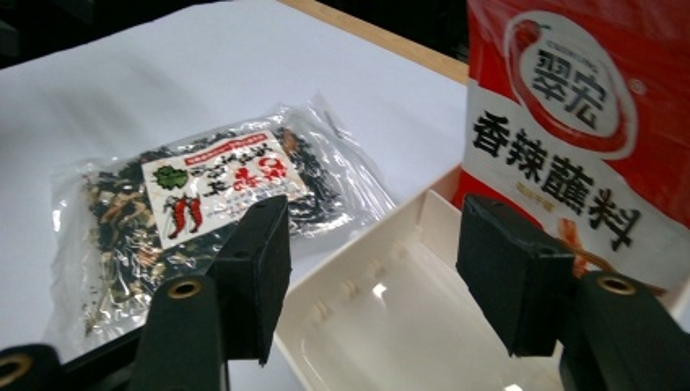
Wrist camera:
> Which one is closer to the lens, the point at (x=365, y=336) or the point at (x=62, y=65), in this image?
point at (x=365, y=336)
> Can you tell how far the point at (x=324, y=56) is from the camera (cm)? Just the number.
48.3
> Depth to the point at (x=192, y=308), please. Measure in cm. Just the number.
6.0
